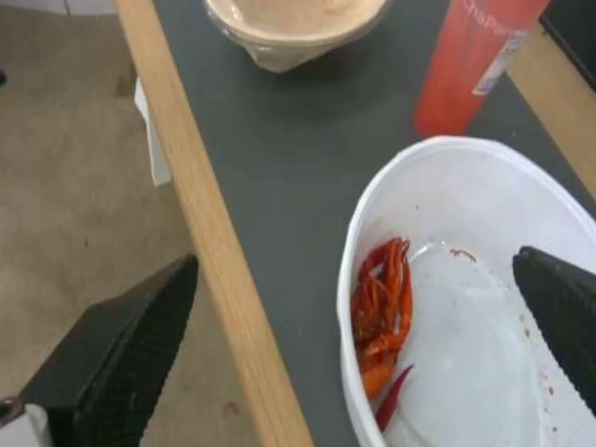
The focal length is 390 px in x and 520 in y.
Which object has the greater depth, the point at column 221, row 386 or the wide white plastic bowl at column 483, row 333?
The point at column 221, row 386.
Range to the point at column 436, row 13?
52.6 cm.
Report the depth value at the red drink cup at column 492, row 36.
32.0 cm.
Which is at less depth: the point at column 446, row 28 or the point at column 101, row 166?
The point at column 446, row 28.
distance camera the point at column 564, row 121
49.1 cm.
Distance of the wide white plastic bowl at column 483, row 333 relative to the red drink cup at column 492, row 36?
19.8 cm.
How far back from the lens is the point at column 425, row 295?
35.3 cm.
Could you work out the distance between the point at column 436, row 13 and the point at column 221, row 386?
88.3 cm.
